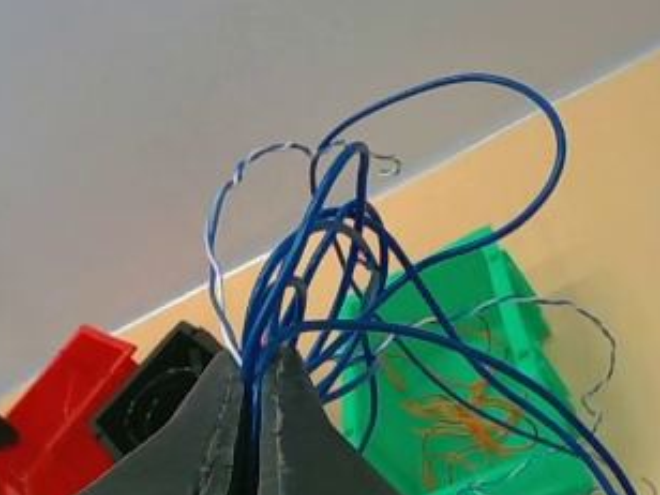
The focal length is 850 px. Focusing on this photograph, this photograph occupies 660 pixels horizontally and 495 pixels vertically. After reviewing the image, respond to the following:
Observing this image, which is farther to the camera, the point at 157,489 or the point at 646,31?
the point at 646,31

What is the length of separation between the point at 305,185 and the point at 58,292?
1.030 feet

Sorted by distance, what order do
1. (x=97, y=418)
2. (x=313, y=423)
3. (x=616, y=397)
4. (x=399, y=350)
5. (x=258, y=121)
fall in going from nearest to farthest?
(x=313, y=423)
(x=616, y=397)
(x=399, y=350)
(x=97, y=418)
(x=258, y=121)

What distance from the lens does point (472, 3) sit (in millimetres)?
713

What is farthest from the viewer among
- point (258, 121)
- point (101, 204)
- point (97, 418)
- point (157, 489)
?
point (101, 204)

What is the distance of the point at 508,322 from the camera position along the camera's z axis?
486mm

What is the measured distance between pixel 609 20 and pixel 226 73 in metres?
0.331

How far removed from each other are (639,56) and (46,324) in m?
0.680

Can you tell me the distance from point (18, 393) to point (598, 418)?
28.57 inches

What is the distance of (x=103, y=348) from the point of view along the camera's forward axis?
29.98 inches

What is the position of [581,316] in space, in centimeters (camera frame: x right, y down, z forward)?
(16.5, 4.5, 56.5)

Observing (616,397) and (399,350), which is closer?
(616,397)

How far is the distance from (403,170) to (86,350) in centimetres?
34.4

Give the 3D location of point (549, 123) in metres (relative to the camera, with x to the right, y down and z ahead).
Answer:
(0.189, -0.107, 0.743)

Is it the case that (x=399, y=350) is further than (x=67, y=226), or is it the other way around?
(x=67, y=226)

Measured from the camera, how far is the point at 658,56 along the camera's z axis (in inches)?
28.26

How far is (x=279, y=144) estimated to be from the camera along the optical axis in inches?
31.50

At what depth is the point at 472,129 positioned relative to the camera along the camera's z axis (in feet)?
2.571

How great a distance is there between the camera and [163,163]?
0.821 m

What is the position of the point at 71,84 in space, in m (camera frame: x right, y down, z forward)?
(-0.238, -0.150, 0.770)

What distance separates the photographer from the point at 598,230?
2.013ft

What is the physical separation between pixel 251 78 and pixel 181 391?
0.284 m

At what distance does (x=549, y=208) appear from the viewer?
2.167ft
